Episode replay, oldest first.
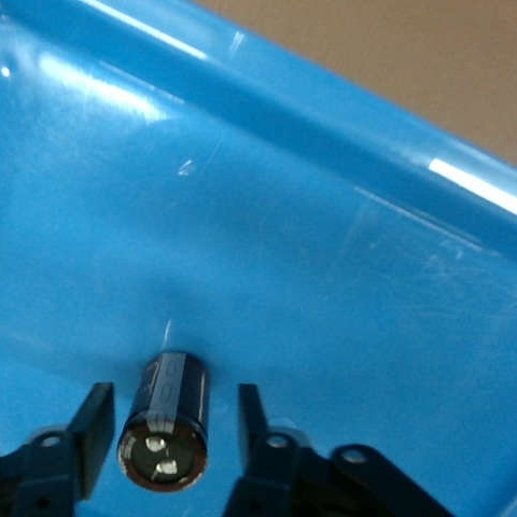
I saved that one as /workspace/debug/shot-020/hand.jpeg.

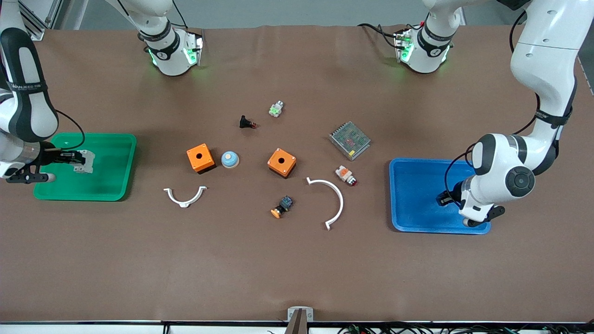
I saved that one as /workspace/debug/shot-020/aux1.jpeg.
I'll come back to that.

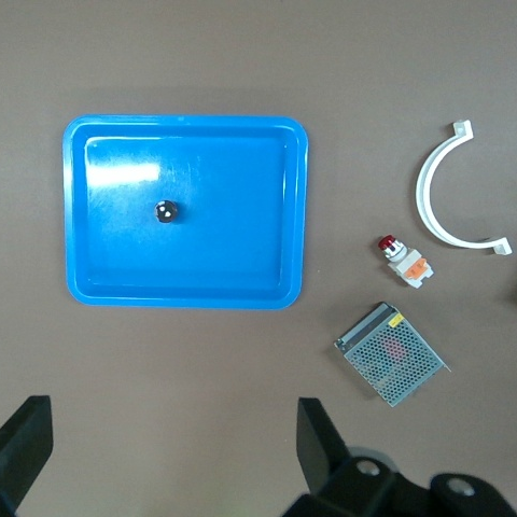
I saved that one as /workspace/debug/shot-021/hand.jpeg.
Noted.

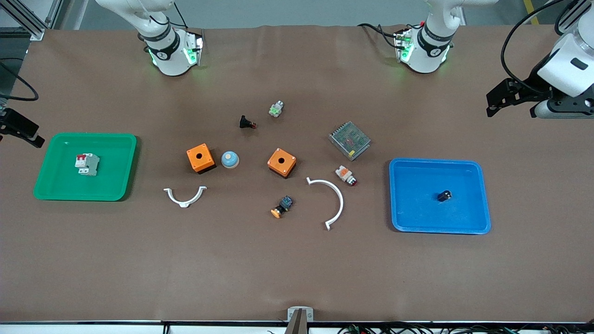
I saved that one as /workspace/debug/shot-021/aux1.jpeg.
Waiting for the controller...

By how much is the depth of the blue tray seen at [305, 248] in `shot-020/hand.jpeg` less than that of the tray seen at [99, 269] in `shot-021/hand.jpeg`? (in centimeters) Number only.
45.8
